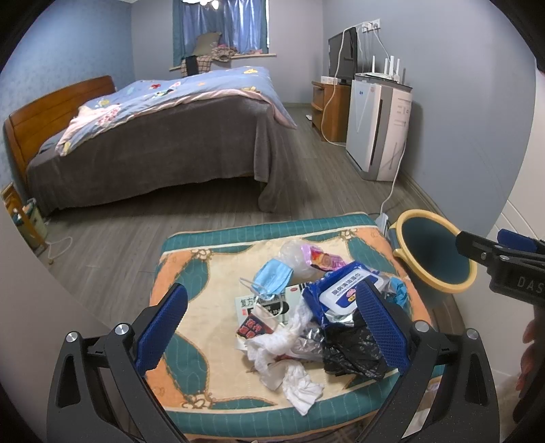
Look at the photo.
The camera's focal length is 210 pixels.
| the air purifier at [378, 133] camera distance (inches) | 37.1 |
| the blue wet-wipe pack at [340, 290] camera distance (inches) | 11.5 |
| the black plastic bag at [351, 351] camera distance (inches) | 9.2 |
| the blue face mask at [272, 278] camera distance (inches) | 13.1 |
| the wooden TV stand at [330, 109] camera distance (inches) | 56.6 |
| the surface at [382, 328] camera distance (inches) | 3.0 |
